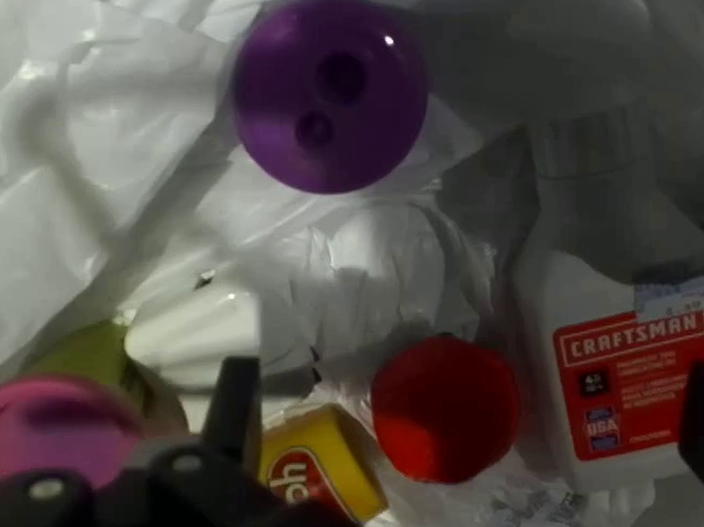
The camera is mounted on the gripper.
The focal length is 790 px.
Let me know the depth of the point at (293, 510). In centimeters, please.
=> About 9.6 cm.
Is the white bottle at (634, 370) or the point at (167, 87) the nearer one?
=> The point at (167, 87).
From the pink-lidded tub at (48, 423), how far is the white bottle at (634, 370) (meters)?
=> About 0.163 m.
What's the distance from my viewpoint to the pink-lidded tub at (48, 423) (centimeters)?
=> About 20.6 cm.
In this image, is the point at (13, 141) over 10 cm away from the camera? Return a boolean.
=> True
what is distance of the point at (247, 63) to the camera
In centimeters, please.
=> About 17.5 cm.
